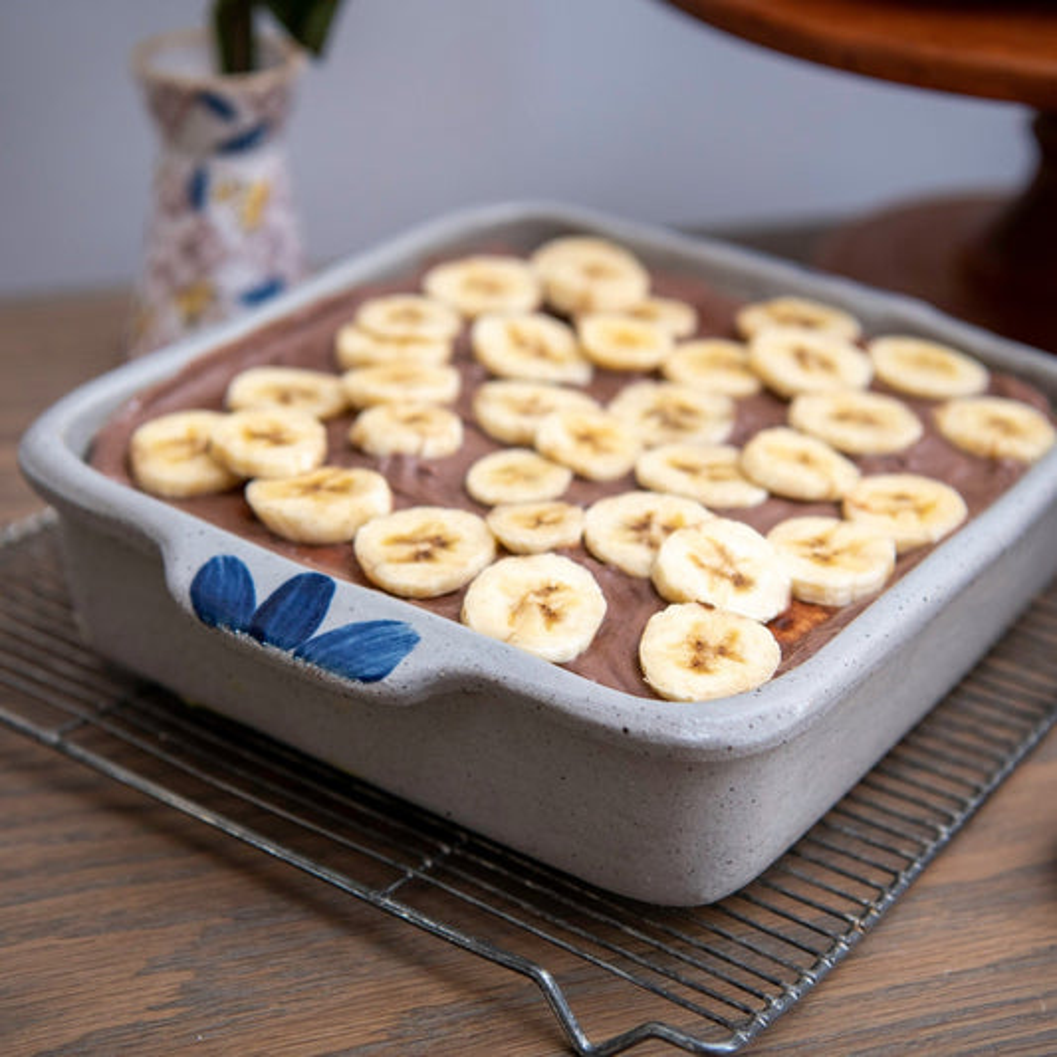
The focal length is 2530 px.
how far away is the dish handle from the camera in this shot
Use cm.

57.0

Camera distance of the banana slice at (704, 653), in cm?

56.8

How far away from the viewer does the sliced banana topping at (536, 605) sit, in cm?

58.0

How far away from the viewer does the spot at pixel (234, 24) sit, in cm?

75.6

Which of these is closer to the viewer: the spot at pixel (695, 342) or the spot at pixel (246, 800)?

spot at pixel (246, 800)

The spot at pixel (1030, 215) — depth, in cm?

81.2

